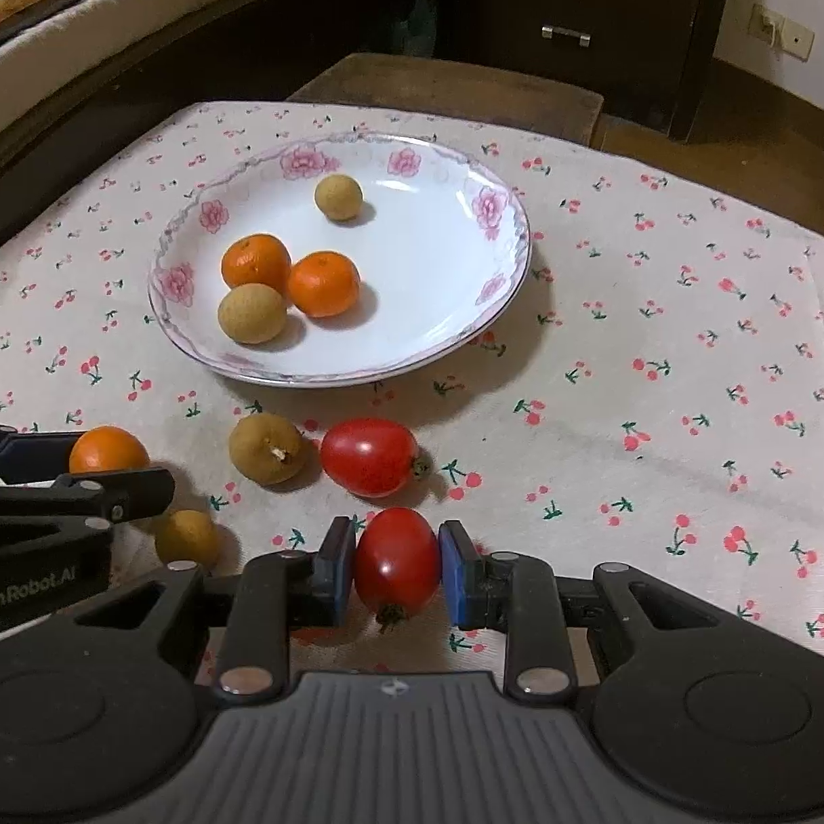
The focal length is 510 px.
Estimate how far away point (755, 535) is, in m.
0.17
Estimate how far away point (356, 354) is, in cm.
22.2
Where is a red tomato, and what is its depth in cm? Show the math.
Position in the image: (368, 455)
Edge pixels: (320, 457), (415, 457)
Size in the image = 415 - 320 = 95 px
Real size ~ 3.5 cm
Distance from the camera = focal length * real size / size in the image = 510 * 3.5 / 95 = 18.8 cm
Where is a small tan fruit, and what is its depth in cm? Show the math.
Position in the image: (266, 449)
Edge pixels: (239, 421), (293, 476)
Size in the image = sqrt((293 - 239)**2 + (476 - 421)**2) = 77 px
Real size ~ 3.0 cm
Distance from the camera = focal length * real size / size in the image = 510 * 3.0 / 77 = 19.9 cm
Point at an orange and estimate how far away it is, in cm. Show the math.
Position in the image: (322, 284)
Edge pixels: (292, 300), (356, 268)
Size in the image = sqrt((356 - 292)**2 + (300 - 268)**2) = 72 px
Real size ~ 3.2 cm
Distance from the camera = focal length * real size / size in the image = 510 * 3.2 / 72 = 22.7 cm
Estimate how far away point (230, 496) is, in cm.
20.0
